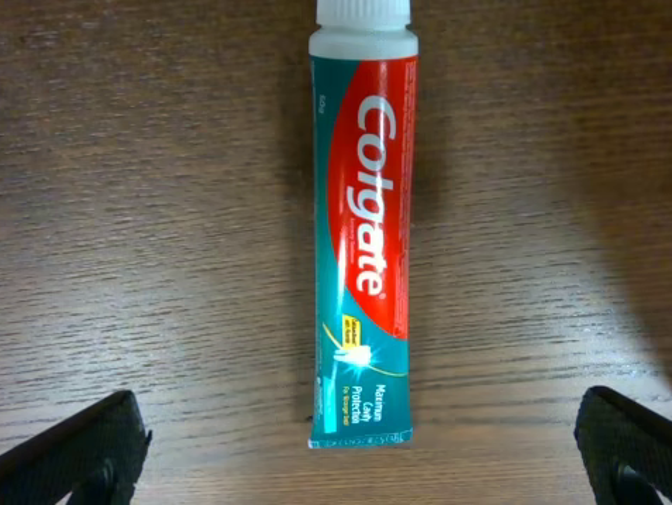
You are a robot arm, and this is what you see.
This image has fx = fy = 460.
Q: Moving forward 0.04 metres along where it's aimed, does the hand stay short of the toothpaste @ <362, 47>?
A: no
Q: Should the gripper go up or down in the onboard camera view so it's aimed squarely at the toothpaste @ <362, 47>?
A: up
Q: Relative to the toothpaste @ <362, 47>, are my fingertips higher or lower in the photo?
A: lower
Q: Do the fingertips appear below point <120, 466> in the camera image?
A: no
